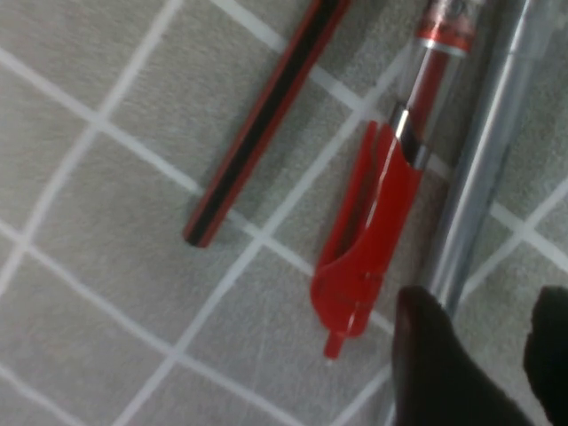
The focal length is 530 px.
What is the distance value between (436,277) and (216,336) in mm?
64

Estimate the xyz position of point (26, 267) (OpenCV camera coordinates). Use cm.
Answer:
(-7.2, 1.4, 15.5)

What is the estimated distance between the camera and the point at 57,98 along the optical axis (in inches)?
5.51

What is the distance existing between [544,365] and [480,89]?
2.51 inches

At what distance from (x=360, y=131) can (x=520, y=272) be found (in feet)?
0.183

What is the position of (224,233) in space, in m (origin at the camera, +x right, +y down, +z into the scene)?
(-0.014, 0.004, 0.146)

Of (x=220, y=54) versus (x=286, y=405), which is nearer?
(x=220, y=54)

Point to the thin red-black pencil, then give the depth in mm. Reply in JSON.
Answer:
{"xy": [262, 115], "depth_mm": 132}

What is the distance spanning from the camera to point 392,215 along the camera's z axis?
13.6 centimetres

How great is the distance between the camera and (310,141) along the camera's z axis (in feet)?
0.446

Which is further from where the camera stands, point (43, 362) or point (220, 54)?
point (43, 362)

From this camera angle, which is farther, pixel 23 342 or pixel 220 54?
pixel 23 342

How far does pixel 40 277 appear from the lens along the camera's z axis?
6.13 inches

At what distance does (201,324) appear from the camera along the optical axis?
15.5cm

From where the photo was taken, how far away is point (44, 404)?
0.169 metres

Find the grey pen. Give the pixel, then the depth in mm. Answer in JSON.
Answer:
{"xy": [484, 164], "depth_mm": 129}

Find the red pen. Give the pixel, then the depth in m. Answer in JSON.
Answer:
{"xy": [382, 209], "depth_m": 0.135}

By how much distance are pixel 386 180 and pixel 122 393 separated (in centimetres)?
10.3

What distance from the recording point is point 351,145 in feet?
0.444

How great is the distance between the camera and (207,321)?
15.5 centimetres
